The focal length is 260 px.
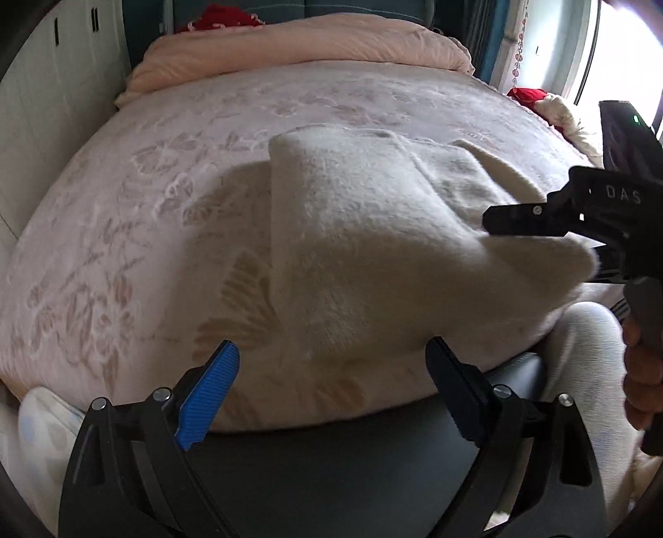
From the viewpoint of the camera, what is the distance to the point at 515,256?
0.398ft

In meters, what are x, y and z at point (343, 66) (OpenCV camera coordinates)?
(0.046, -0.723, 0.696)

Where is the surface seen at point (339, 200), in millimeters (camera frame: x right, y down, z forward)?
(5, -41, 145)

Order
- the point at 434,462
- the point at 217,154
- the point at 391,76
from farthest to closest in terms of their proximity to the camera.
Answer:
the point at 391,76, the point at 217,154, the point at 434,462

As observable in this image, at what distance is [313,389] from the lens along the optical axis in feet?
0.51

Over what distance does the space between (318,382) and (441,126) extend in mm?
483

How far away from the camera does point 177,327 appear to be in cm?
16.9

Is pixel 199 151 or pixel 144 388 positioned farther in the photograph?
pixel 199 151

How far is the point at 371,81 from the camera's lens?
1.878 feet

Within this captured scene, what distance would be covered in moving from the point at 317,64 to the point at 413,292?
3.140 feet

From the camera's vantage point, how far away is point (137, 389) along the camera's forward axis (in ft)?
0.44

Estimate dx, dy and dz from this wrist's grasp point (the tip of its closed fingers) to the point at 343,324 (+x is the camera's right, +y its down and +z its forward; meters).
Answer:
(0.007, -0.009, -0.011)

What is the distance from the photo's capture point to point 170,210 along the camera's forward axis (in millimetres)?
241

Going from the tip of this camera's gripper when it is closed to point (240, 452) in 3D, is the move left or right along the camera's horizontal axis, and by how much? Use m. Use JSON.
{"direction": "left", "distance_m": 0.060}

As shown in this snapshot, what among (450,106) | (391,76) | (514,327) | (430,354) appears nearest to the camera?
(430,354)

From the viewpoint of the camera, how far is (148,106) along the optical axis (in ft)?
1.65

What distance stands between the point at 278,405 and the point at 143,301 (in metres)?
0.14

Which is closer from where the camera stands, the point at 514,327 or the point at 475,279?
the point at 475,279

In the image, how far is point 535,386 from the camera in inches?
6.84

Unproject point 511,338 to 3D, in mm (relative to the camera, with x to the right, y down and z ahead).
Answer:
(166, 62, 186)

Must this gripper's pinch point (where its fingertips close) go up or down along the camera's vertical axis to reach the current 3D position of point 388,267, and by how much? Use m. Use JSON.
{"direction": "up", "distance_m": 0.036}

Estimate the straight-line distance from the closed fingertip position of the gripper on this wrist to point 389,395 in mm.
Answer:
71

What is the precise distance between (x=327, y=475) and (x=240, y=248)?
192 mm

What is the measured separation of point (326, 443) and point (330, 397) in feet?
0.11

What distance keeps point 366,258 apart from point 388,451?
130 mm

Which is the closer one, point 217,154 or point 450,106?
point 217,154

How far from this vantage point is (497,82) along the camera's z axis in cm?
127.2
